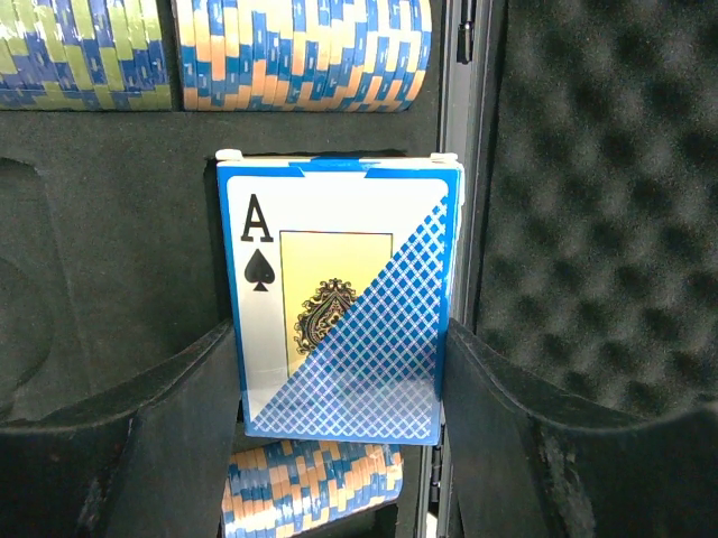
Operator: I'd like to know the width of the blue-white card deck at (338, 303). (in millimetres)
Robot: Just about 62 mm.
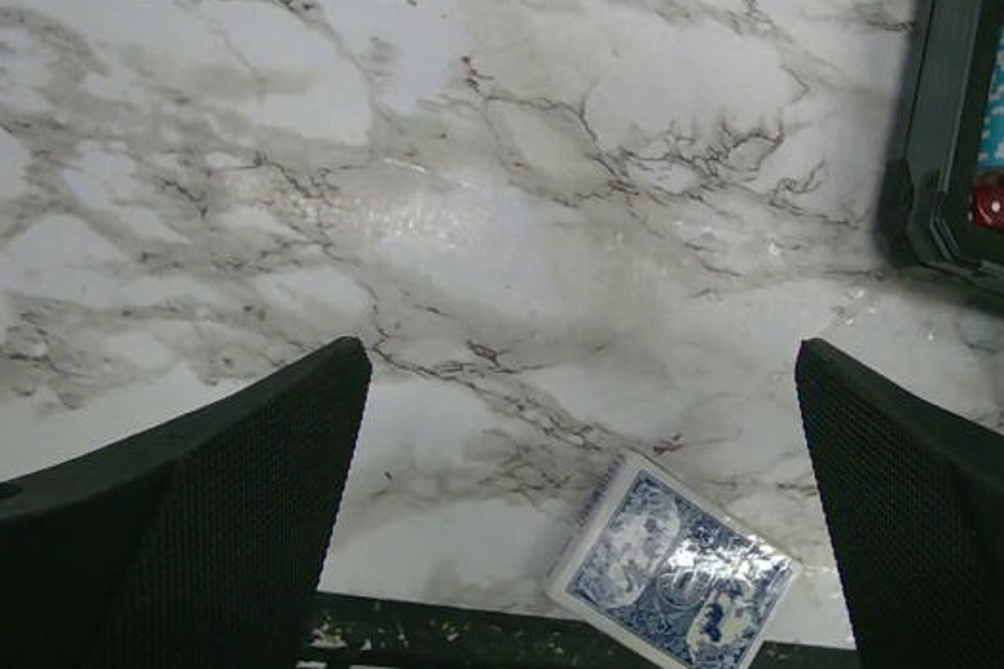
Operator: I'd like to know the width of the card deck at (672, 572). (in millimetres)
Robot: Just about 63 mm.
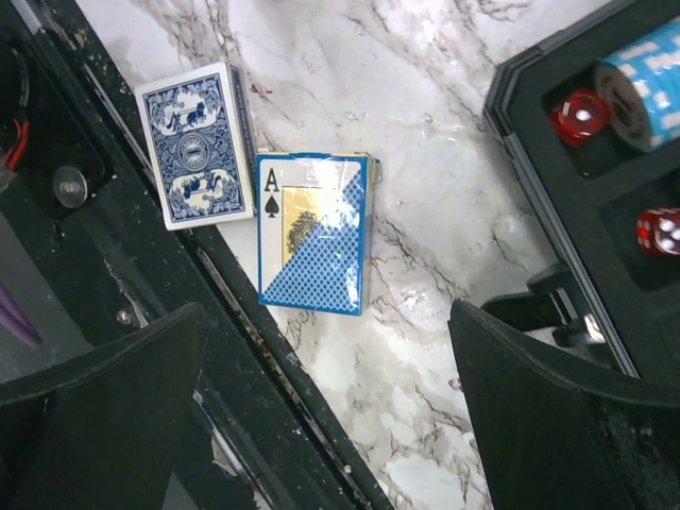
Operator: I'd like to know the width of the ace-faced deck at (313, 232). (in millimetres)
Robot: Just about 66 mm.
